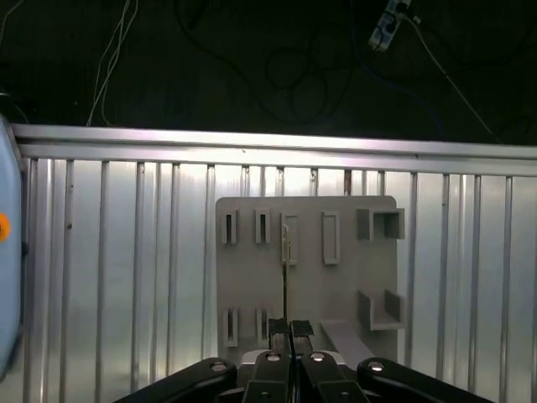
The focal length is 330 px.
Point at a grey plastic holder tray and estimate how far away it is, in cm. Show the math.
Position in the image: (344, 237)
Endpoints: (217, 280), (396, 277)
Size in pixels = sqrt((396 - 217)^2 + (280 - 277)^2) = 179 px
Physical size ≈ 20.5 cm
Depth = focal length * physical size / size in pixels = 330 * 20.5 / 179 = 37.8 cm
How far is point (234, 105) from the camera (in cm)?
121.2
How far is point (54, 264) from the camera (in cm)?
37.2
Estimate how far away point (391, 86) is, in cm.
123.9
